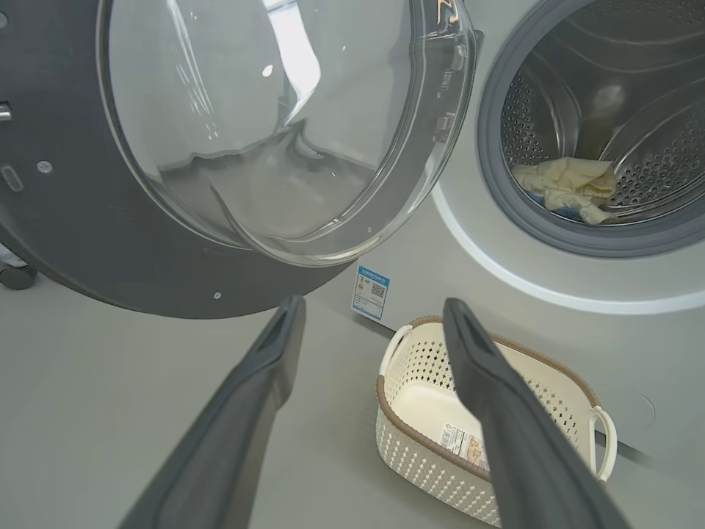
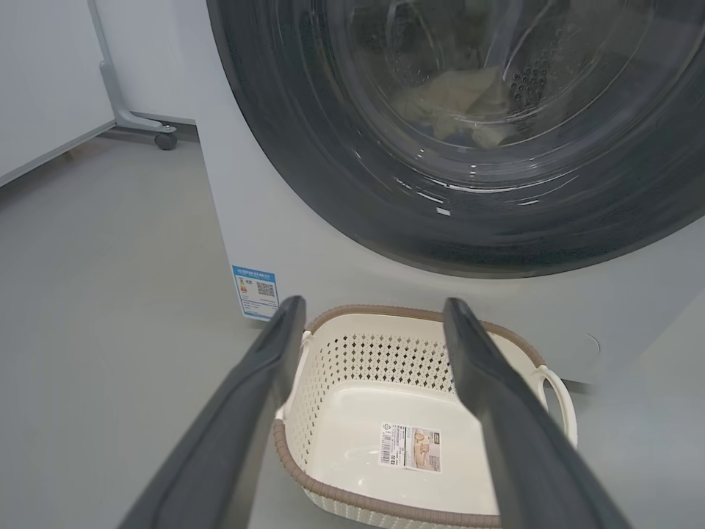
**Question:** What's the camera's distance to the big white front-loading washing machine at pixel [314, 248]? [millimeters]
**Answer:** Approx. 463 millimetres.

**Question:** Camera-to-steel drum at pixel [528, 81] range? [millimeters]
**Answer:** Approx. 315 millimetres.

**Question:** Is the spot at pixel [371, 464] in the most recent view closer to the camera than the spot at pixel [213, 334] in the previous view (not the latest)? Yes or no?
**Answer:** Yes.

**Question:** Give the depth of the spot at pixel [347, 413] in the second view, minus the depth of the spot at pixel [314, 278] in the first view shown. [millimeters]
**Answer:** 74 millimetres.

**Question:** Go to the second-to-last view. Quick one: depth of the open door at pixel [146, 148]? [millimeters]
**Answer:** Approx. 230 millimetres.

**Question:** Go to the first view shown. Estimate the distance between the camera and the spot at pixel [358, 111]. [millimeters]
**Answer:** Approx. 319 millimetres.

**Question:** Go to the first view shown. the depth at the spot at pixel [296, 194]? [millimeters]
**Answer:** Approx. 330 millimetres.

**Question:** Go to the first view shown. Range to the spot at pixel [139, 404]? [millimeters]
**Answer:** Approx. 566 millimetres.

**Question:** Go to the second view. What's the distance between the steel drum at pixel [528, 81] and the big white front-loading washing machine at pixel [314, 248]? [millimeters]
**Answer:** Approx. 298 millimetres.

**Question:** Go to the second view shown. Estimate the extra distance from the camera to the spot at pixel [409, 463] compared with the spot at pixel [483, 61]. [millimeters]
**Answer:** Approx. 135 millimetres.

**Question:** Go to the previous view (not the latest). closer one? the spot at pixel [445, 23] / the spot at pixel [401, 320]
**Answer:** The spot at pixel [445, 23].

